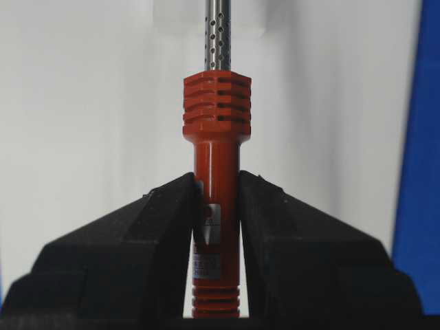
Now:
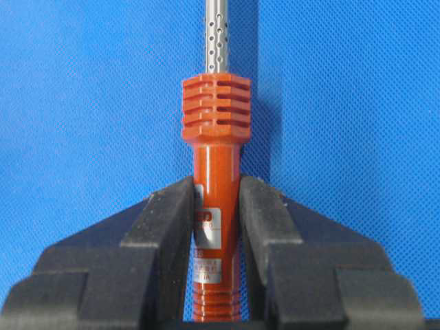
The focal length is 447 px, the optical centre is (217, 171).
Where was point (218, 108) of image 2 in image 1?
moved
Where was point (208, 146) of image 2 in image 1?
moved
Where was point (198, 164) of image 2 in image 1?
moved
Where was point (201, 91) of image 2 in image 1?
moved
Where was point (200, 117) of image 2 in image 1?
moved
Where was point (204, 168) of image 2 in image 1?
moved
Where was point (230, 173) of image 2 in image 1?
moved
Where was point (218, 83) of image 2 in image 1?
moved
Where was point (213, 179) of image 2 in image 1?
moved
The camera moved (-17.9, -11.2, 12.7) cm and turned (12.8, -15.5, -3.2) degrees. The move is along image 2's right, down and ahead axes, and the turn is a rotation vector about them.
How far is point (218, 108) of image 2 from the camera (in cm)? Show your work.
Match in image 1: it moved, so can't triangulate
Depth ≈ 14.7 cm
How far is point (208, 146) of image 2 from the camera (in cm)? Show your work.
Match in image 1: it moved, so can't triangulate
Depth ≈ 14.9 cm
